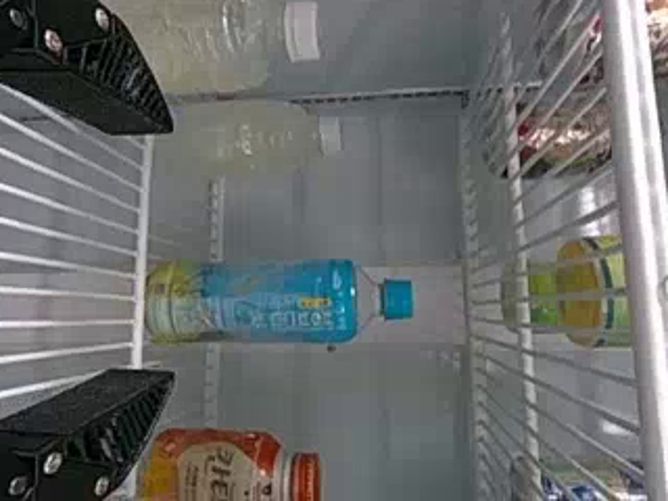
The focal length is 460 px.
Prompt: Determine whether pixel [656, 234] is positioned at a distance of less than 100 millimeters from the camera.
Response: no

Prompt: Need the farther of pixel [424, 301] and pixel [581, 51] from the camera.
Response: pixel [424, 301]

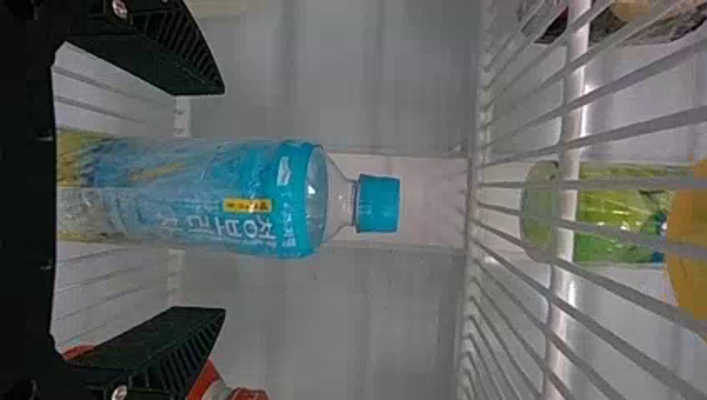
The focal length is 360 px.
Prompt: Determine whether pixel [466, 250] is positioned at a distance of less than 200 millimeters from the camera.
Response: no

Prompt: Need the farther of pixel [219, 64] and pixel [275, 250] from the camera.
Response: pixel [219, 64]

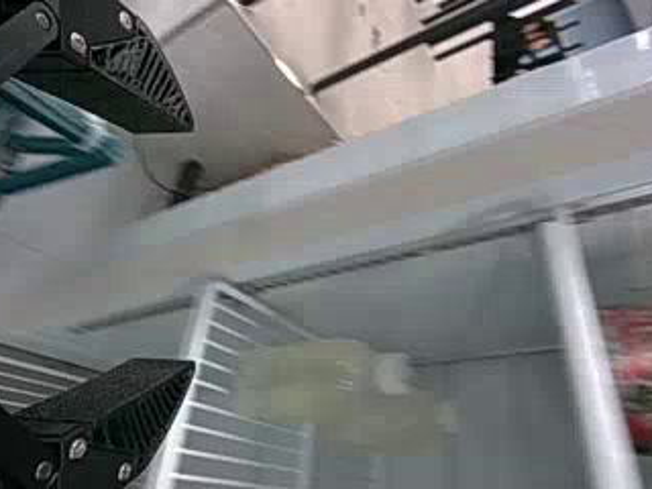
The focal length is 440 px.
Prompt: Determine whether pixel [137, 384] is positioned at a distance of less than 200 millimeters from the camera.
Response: yes

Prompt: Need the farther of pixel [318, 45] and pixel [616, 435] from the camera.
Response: pixel [318, 45]

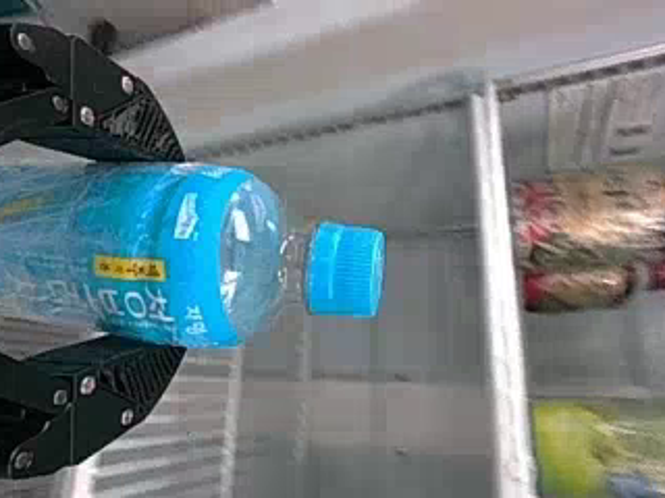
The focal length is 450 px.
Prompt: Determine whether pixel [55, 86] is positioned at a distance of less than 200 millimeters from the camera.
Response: yes

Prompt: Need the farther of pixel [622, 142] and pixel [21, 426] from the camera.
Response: pixel [622, 142]

